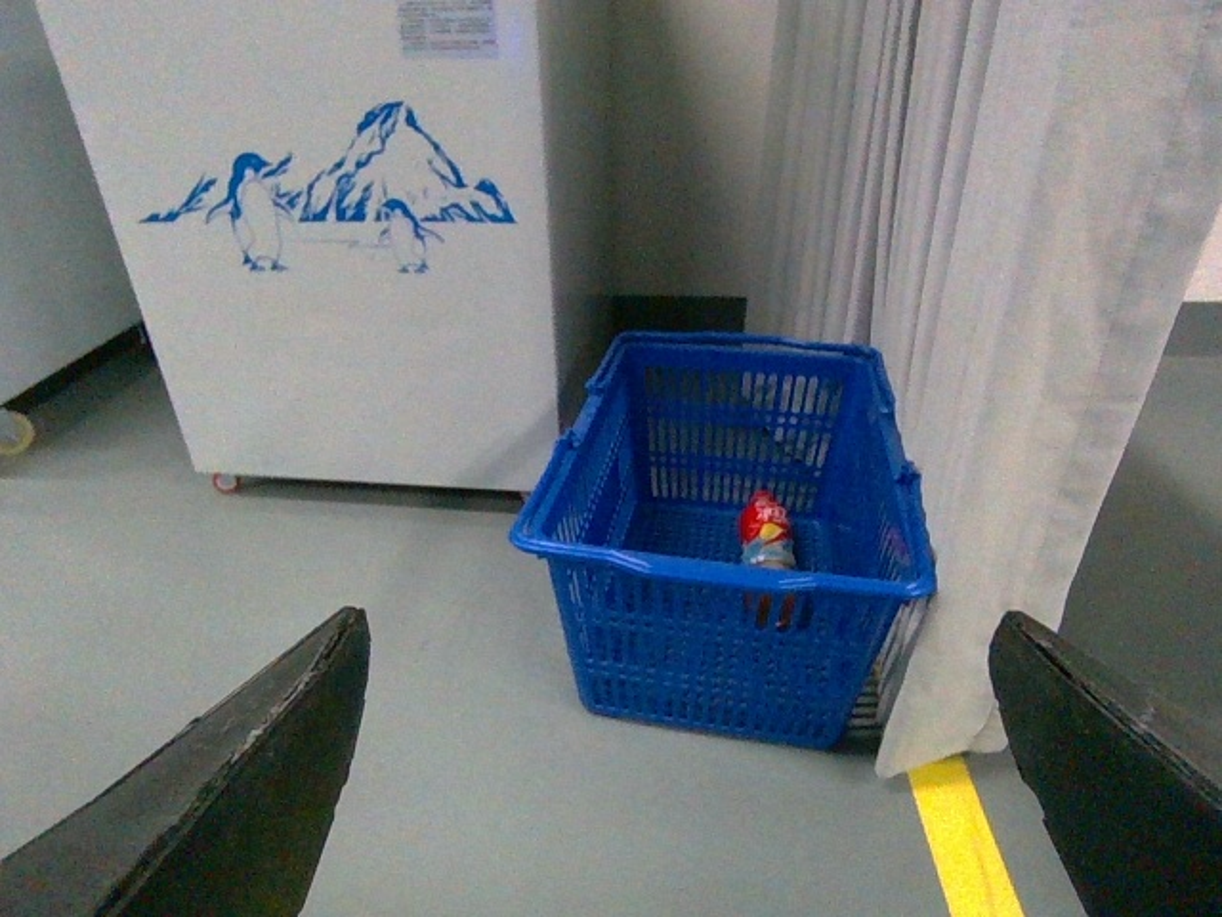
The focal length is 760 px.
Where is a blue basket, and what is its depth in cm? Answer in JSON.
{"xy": [690, 639], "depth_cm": 64.1}
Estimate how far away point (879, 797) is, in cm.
66.0
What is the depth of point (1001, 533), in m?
0.505
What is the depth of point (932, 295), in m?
0.595
